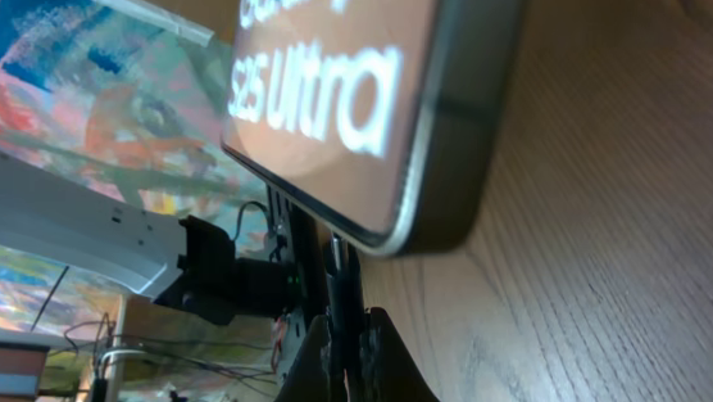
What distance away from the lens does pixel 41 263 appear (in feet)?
4.200

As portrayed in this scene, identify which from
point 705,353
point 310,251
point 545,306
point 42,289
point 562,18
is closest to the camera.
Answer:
point 705,353

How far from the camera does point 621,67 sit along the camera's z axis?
259mm

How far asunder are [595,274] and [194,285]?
32.1 cm

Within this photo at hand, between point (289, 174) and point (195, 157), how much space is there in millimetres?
1079

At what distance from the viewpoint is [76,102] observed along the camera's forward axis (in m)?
0.864

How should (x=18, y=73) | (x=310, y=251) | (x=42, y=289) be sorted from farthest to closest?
(x=42, y=289)
(x=18, y=73)
(x=310, y=251)

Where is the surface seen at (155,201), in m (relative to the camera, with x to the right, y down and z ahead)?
(-0.570, 0.000, 1.153)

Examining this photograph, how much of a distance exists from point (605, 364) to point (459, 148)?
0.250 meters

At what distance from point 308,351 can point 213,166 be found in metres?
1.092

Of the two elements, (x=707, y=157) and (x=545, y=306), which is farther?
(x=545, y=306)

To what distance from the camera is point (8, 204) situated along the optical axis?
28.1 centimetres

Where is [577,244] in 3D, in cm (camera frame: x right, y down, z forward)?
(13.4, 2.6, 25.7)

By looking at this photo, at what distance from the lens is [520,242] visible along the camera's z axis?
0.944 feet

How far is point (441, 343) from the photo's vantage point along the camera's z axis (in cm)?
32.1

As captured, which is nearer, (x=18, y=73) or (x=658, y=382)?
(x=658, y=382)

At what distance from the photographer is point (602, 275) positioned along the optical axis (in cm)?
24.2

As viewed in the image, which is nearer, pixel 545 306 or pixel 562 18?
pixel 545 306

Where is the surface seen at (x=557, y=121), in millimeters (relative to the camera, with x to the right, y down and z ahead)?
(135, -54, 285)

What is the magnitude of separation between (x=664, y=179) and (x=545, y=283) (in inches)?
3.46

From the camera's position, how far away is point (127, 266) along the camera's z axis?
1.125ft

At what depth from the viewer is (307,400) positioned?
6.3 centimetres

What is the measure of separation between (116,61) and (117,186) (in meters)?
0.394
